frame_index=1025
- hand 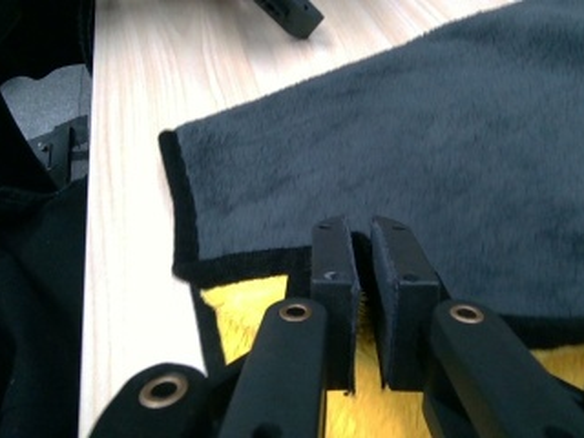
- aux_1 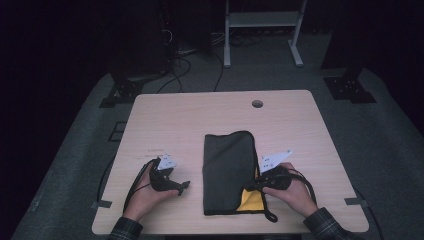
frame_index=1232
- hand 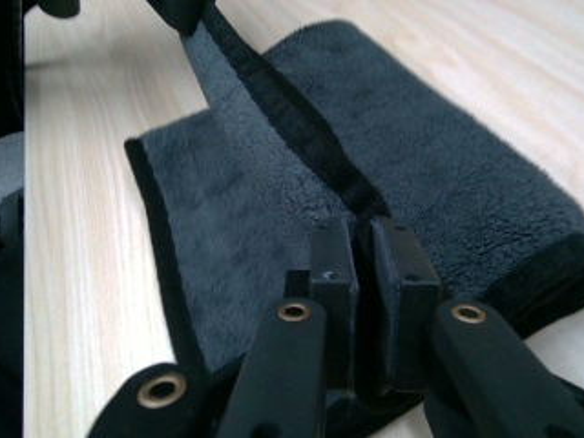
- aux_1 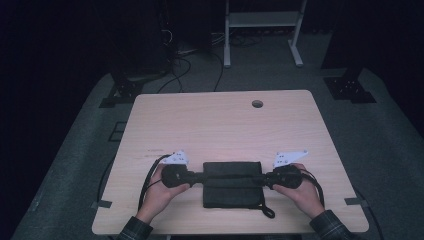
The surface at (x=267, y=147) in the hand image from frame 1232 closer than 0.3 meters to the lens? Yes
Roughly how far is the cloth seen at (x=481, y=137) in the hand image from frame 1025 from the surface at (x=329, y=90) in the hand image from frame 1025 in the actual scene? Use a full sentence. The distance separating the cloth seen at (x=481, y=137) in the hand image from frame 1025 and the surface at (x=329, y=90) in the hand image from frame 1025 is roughly 0.078 meters.
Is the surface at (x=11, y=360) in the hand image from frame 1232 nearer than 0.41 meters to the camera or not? Yes
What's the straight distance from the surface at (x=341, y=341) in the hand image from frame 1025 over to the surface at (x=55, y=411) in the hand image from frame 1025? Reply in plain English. Straight-line distance, the surface at (x=341, y=341) in the hand image from frame 1025 to the surface at (x=55, y=411) in the hand image from frame 1025: 0.227 meters.
